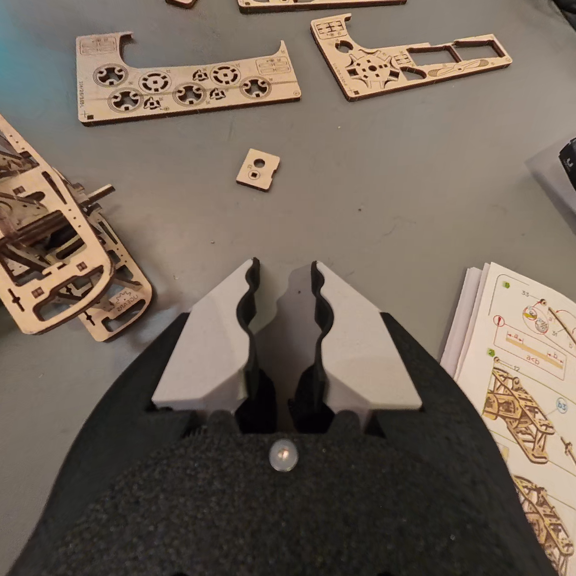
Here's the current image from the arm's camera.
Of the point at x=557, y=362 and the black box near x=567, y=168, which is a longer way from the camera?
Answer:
That would be the black box near x=567, y=168.
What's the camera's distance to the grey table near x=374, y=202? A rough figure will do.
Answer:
That's 18 cm.
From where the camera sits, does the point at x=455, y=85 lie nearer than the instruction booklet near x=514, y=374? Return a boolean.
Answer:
False
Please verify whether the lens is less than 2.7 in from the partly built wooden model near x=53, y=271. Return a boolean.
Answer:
False
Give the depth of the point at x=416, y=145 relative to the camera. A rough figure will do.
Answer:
Approximately 19 cm.
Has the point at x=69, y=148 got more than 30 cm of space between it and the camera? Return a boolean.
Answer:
False
